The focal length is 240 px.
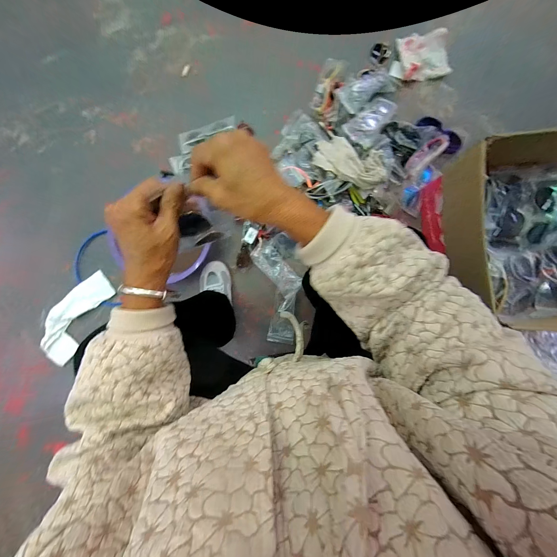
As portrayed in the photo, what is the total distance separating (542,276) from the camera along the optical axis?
21.66 inches

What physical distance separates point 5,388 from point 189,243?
1074mm

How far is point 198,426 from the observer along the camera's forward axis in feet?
0.643

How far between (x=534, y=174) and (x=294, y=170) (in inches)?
23.03

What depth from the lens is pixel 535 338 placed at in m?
0.678

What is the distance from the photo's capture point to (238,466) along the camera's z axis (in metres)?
0.144

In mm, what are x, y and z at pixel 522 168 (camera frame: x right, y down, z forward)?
(609, -273, 587)

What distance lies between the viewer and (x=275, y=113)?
81.3 centimetres

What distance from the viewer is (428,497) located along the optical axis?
0.343ft

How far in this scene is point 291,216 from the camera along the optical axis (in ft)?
0.704

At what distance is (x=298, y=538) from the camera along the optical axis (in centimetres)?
11.0

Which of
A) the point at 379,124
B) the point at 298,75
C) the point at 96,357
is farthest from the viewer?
the point at 298,75

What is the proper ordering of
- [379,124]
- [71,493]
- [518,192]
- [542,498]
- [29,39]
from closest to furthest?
1. [542,498]
2. [71,493]
3. [518,192]
4. [379,124]
5. [29,39]

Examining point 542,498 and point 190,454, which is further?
point 190,454

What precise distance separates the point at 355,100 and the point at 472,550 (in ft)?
2.904

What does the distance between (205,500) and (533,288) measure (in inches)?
30.27

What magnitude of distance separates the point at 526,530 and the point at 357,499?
5.6 cm

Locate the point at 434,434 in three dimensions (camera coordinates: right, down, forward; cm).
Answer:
(8.3, 8.3, 12.5)

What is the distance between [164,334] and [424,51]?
3.399 feet

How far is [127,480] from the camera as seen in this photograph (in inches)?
7.10

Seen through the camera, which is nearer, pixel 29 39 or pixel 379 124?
pixel 379 124

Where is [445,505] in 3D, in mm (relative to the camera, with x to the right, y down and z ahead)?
(73, 99, 102)

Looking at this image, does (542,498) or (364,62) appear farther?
(364,62)
